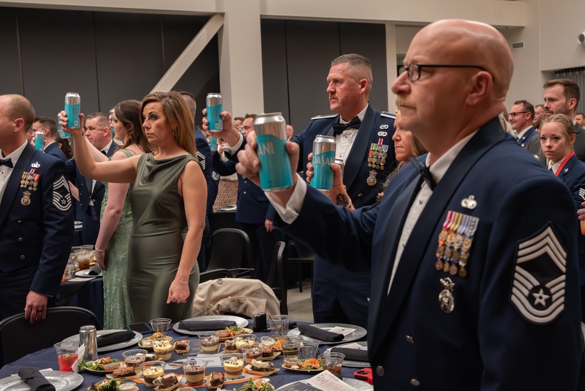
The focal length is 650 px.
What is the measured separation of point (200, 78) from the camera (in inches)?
456

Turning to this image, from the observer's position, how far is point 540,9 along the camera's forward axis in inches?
547

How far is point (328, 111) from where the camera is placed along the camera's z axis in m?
12.8

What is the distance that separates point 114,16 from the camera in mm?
10786

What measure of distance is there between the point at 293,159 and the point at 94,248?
3.29 m

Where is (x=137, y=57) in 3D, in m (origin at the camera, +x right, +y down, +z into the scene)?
(-2.61, -2.31, 11.05)

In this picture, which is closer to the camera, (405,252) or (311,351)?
(405,252)

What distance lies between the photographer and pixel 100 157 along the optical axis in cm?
436

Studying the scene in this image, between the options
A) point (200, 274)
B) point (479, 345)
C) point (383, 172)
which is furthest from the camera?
point (200, 274)

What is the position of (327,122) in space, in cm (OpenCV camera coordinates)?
(20, -42, 374)

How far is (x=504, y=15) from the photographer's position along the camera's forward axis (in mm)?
13952

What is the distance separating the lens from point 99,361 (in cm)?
240

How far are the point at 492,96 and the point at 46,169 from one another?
2.91 m

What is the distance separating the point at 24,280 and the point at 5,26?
7407mm

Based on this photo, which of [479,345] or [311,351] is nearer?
[479,345]

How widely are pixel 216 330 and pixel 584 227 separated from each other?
1.95 meters

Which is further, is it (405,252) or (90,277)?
(90,277)

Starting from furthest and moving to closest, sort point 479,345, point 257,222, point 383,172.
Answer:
point 257,222 → point 383,172 → point 479,345

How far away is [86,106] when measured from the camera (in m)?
10.6

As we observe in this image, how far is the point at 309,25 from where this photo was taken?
40.8 feet

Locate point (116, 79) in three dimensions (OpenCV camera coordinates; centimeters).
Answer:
(-291, -192, 1089)

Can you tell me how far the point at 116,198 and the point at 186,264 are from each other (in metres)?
0.94

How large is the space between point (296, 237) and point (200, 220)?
1.83 metres
